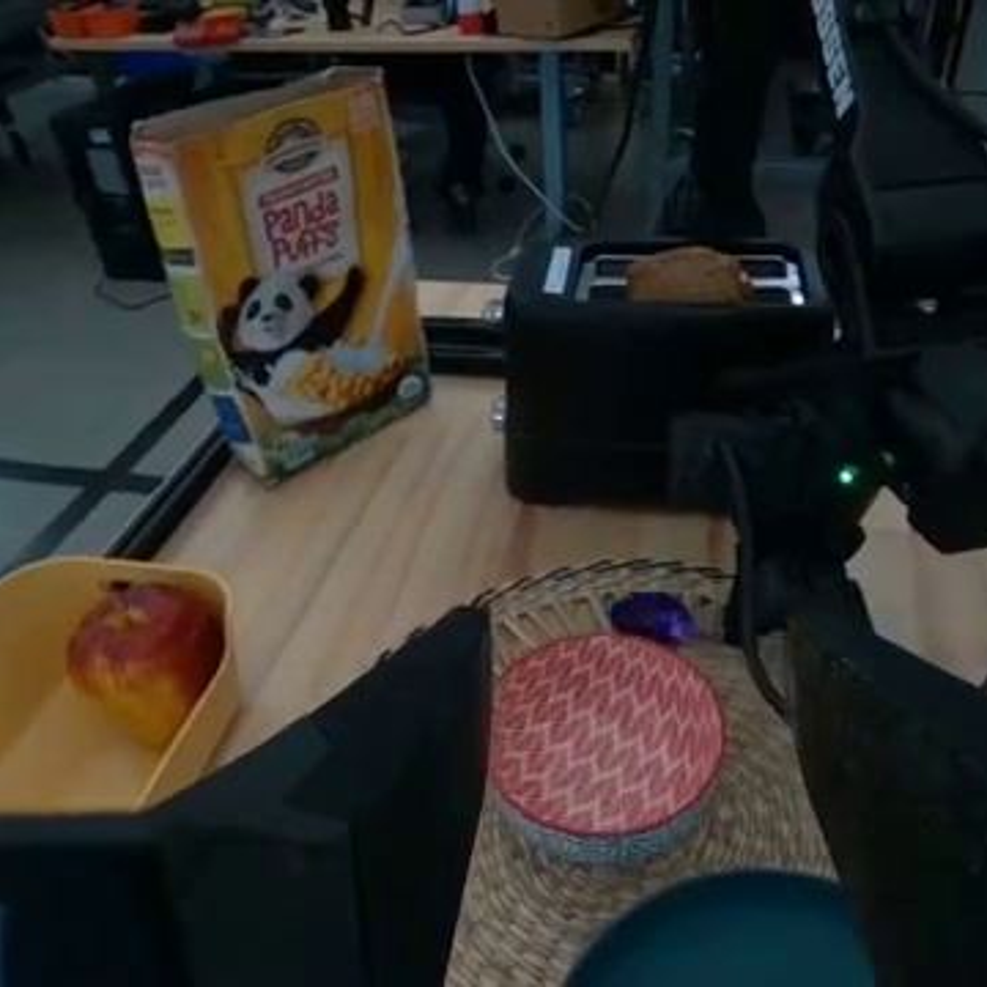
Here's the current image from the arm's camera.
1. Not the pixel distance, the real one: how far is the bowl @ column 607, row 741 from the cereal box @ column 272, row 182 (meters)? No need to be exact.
0.42 m
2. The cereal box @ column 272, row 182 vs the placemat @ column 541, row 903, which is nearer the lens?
the placemat
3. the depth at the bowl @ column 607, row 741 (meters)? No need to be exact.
0.42 m
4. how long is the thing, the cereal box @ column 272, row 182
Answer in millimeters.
263 mm
